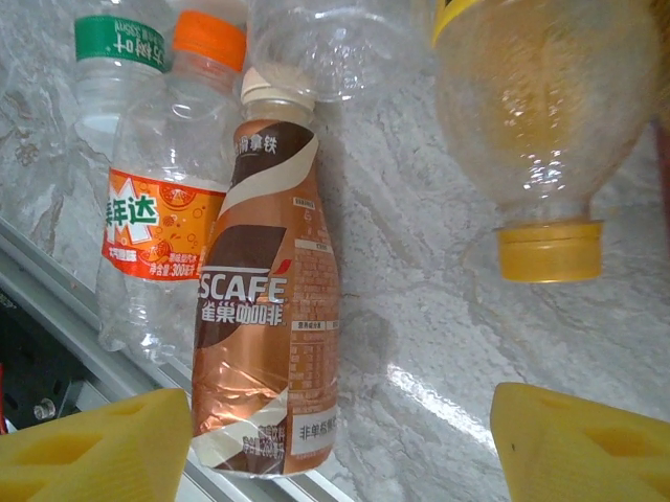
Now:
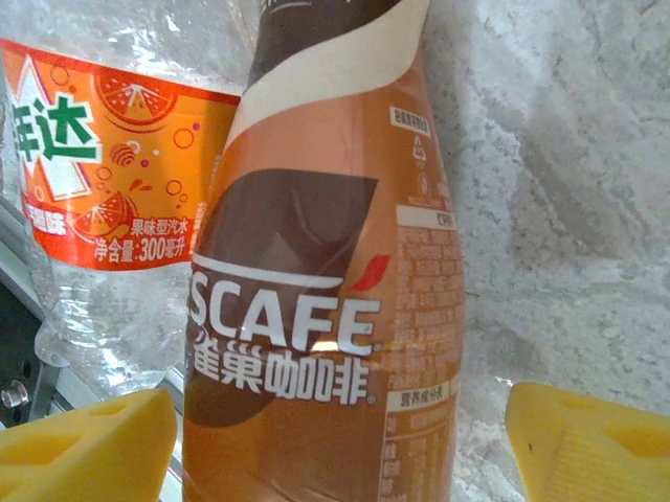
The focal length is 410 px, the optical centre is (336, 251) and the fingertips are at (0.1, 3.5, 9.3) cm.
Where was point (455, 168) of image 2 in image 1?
[341, 226]
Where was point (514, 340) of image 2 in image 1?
[379, 319]
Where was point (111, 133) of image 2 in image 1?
[164, 211]
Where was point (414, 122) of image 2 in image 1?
[305, 203]
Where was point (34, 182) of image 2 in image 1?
[121, 236]
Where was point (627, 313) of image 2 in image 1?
[430, 297]
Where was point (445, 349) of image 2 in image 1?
[322, 306]
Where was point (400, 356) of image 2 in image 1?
[297, 304]
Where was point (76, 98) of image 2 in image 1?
[150, 196]
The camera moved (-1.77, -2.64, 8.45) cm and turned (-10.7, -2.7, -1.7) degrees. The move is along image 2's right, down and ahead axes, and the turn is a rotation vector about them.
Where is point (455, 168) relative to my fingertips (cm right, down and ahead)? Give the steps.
In image 1: (341, 226)
Lens distortion: small
Corrected for the turn = (341, 226) rotated by (10.7, 2.7, 1.7) degrees = (363, 148)
Shift in x = 363 − 455 = -92 px
Pixels from centre = 363 − 336 = 27 px
Depth = (focal length × move right − pixels from centre × move ahead) ÷ shift = (410 × (-1.77) − 27 × 8.45) ÷ (-92) = (-725.7 − 228.15) ÷ (-92) = -953.85 ÷ (-92) = 10.4 cm
Right of the camera = (x − centre x) × depth ÷ focal length = (455 − 336) × 10.4 ÷ 410 = 3.0 cm
Down from the camera = (y − centre y) × depth ÷ focal length = (168 − 251) × 10.4 ÷ 410 = -2.1 cm
Offset = (right, down, depth) − fingertips = (3.0, -2.1, 10.4) − (0.1, 3.5, 9.3) = (2.9, -5.6, 1.1) cm
If I closed now, would that point be between the fingertips? no
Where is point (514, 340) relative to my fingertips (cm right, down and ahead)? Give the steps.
In image 1: (379, 319)
Lens distortion: small
Corrected for the turn = (379, 319) rotated by (10.7, 2.7, 1.7) degrees = (397, 244)
Shift in x = 397 − 514 = -117 px
Pixels from centre = 397 − 336 = 61 px
Depth = (focal length × move right − pixels from centre × move ahead) ÷ shift = (410 × (-1.77) − 61 × 8.45) ÷ (-117) = (-725.7 − 515.45) ÷ (-117) = -1241.15 ÷ (-117) = 10.6 cm
Right of the camera = (x − centre x) × depth ÷ focal length = (514 − 336) × 10.6 ÷ 410 = 4.6 cm
Down from the camera = (y − centre y) × depth ÷ focal length = (340 − 251) × 10.6 ÷ 410 = 2.3 cm
Offset = (right, down, depth) − fingertips = (4.6, 2.3, 10.6) − (0.1, 3.5, 9.3) = (4.5, -1.2, 1.3) cm
If I closed now, would that point be between the fingertips? no
